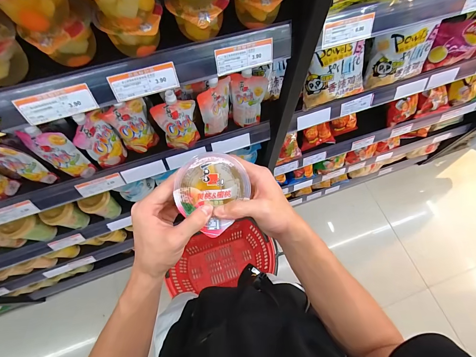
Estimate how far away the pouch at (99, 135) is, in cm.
50.4
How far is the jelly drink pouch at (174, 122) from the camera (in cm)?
51.6
